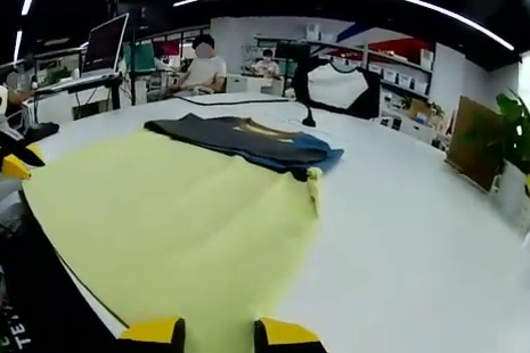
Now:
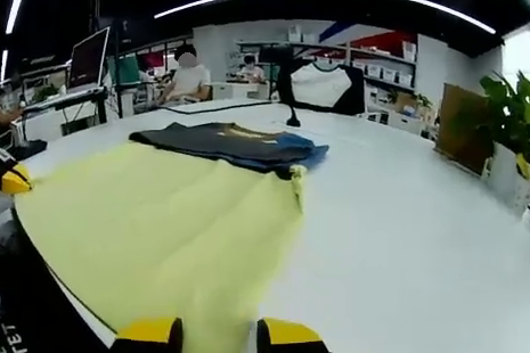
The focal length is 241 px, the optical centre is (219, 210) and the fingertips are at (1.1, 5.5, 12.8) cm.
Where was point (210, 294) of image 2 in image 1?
[225, 293]
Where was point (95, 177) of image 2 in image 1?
[108, 164]
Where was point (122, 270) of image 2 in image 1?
[135, 262]
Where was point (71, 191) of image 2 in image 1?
[83, 178]
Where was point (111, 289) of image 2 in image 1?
[123, 282]
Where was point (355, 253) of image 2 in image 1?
[365, 261]
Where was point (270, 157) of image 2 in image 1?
[287, 157]
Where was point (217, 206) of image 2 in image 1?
[233, 204]
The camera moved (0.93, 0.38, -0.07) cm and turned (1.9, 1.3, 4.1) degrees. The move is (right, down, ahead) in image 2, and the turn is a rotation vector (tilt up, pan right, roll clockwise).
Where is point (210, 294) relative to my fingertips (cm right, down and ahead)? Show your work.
Match in image 1: (225, 293)
Lens distortion: small
Corrected for the turn = (225, 293) rotated by (-1.9, -1.3, -4.1) degrees = (226, 302)
Parallax in x = 226 - 210 = 16 px
Pixels from centre = 226 - 219 = 7 px
Depth = (focal length · move right - pixels from centre · move ahead) / parallax = (241 · 0.93 - 7 · (-0.07)) / 16 = (224.13 - (-0.49)) / 16 = 224.62 / 16 = 14.0 cm
Right of the camera ≈ -0.6 cm
Down from the camera ≈ 5.1 cm
Offset = (right, down, depth) - fingertips = (-0.6, 5.1, 14.0) - (1.1, 5.5, 12.8) = (-1.7, -0.4, 1.2) cm
Would closing now pinch that exact spot? maybe
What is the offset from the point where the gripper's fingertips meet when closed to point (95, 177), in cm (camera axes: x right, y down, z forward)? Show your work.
Match in image 1: (108, 164)
Lens distortion: too large to triangulate
Depth by eye ≈ 29.4 cm
Right of the camera ≈ -17.0 cm
Down from the camera ≈ -4.6 cm
Offset = (right, down, depth) - fingertips = (-17.0, -4.6, 29.4) - (1.1, 5.5, 12.8) = (-18.1, -10.1, 16.6) cm
Would closing now pinch that exact spot? no
